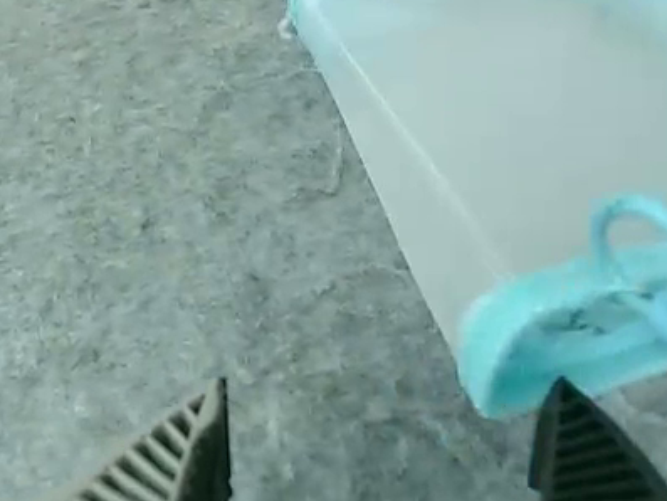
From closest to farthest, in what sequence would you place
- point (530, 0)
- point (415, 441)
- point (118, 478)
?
point (118, 478) → point (415, 441) → point (530, 0)

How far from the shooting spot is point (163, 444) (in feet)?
0.359

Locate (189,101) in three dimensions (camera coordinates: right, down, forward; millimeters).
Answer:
(-52, -53, 273)

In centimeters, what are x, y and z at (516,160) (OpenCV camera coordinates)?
(5.3, -2.6, 22.3)

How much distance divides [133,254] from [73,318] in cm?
2.8

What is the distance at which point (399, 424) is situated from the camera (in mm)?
211

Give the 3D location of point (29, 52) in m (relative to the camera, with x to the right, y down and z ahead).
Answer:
(-0.119, -0.077, 0.297)

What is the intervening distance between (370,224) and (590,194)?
2.59 inches

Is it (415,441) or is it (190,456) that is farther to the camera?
(415,441)

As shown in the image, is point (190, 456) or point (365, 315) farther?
point (365, 315)

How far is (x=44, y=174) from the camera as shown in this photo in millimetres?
267

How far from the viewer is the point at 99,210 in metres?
0.256

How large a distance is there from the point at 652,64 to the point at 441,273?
0.310 ft

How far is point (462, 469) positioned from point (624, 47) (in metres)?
0.143

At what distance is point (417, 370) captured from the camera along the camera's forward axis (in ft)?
0.712

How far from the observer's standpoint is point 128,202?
25.6cm

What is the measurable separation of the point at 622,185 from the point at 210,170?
130 millimetres

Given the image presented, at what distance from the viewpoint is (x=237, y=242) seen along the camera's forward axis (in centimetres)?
24.3

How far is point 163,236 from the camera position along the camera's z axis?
248 millimetres

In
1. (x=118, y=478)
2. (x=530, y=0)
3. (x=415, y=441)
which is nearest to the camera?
(x=118, y=478)

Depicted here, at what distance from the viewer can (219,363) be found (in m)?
0.225

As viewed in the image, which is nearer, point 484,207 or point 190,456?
point 190,456

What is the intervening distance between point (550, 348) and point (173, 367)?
0.121m
